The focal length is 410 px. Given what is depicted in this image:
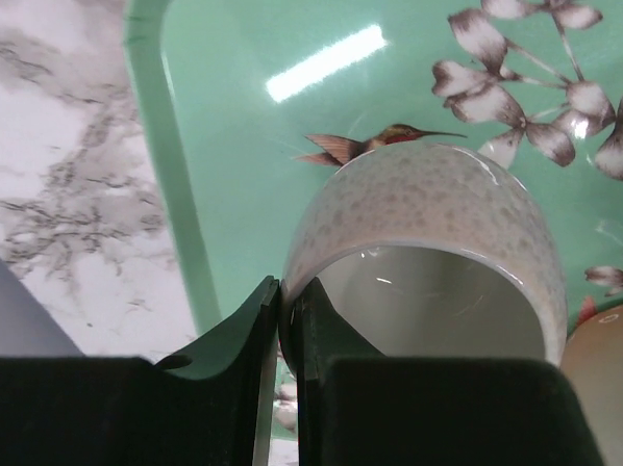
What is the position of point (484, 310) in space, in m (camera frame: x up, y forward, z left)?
(-0.030, 0.157, -0.067)

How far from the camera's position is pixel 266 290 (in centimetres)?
12.4

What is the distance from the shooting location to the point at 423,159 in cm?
11.9

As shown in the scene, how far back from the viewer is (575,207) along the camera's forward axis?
0.646ft

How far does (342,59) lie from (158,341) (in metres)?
0.24

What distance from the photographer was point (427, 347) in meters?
0.16

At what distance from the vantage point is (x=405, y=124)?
197 mm

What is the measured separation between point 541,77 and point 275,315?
15.8 cm

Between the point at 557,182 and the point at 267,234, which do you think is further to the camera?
the point at 267,234

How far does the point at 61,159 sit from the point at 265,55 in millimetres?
149

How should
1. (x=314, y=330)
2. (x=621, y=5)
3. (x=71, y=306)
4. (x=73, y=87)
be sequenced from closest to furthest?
1. (x=314, y=330)
2. (x=621, y=5)
3. (x=73, y=87)
4. (x=71, y=306)

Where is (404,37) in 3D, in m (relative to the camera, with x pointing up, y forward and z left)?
(0.087, 0.181, -0.041)

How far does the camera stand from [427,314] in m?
0.17

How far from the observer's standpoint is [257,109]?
0.21 metres

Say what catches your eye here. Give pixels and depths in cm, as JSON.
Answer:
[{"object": "cream mug", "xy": [432, 209], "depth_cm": 10.5}]

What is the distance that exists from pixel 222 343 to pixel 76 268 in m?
0.26

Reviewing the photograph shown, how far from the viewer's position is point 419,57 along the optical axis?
0.599 ft

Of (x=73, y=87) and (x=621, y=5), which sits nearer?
(x=621, y=5)
